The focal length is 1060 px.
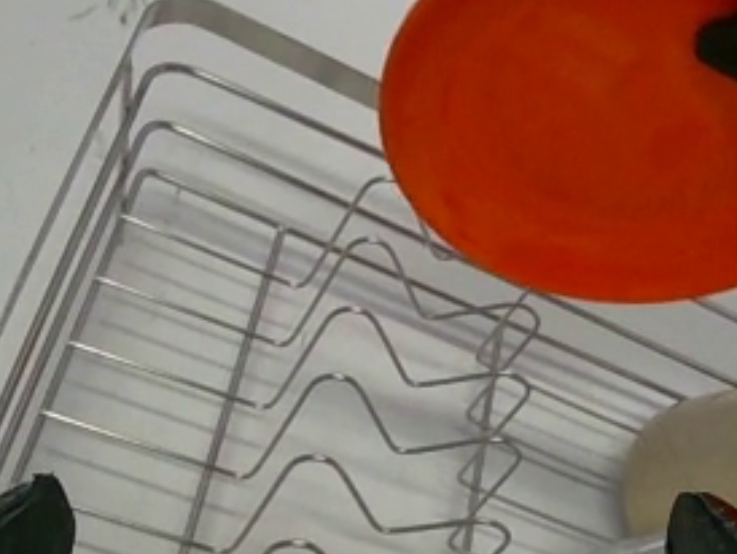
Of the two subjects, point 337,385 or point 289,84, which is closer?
point 337,385

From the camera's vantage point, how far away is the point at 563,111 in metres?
0.33

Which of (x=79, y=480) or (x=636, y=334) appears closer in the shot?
(x=79, y=480)

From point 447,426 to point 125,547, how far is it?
0.509 ft

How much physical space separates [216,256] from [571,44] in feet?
0.68

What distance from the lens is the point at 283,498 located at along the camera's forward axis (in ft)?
1.38

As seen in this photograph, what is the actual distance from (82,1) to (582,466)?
0.32 meters

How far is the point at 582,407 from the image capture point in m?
0.50

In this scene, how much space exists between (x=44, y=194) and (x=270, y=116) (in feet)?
0.40

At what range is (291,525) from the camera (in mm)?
417

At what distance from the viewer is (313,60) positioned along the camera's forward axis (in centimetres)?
40.5

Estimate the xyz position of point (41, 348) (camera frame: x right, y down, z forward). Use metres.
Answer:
(-0.127, 0.028, 0.414)

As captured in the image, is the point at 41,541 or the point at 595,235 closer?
the point at 41,541

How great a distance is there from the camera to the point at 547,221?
0.36 m

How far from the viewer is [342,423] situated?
450 mm

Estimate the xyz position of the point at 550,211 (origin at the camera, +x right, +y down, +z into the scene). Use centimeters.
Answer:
(6.1, -2.2, 35.8)

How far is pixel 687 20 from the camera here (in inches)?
11.67

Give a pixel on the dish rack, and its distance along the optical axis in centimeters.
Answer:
[224,439], 42.5 centimeters
